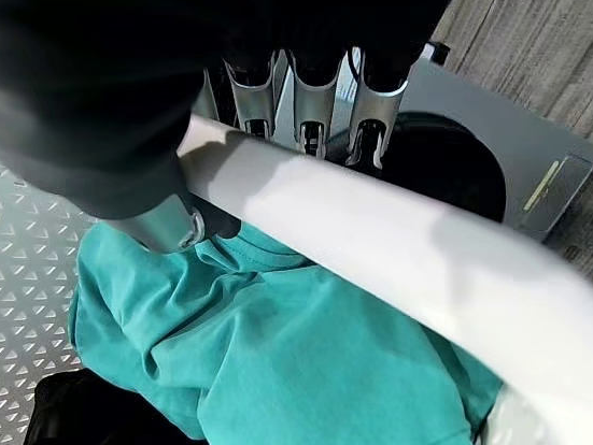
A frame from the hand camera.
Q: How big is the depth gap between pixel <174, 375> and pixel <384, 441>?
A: roughly 0.036 m
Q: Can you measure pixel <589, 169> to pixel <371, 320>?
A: roughly 0.679 m
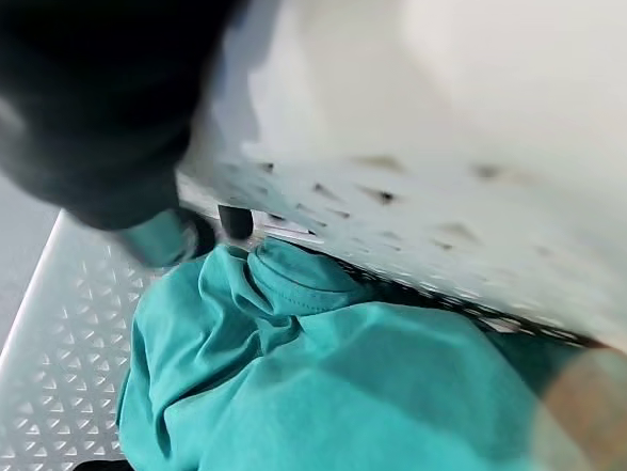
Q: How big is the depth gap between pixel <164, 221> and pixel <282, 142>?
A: roughly 0.045 m
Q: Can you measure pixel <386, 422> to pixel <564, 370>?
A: roughly 0.049 m
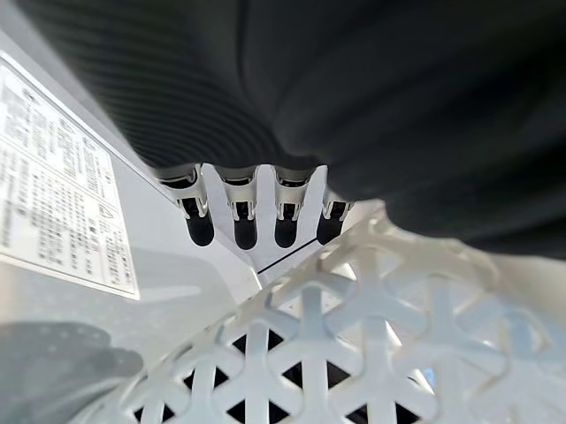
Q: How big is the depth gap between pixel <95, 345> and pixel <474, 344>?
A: roughly 0.070 m
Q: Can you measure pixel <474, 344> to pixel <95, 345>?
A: roughly 0.176 m
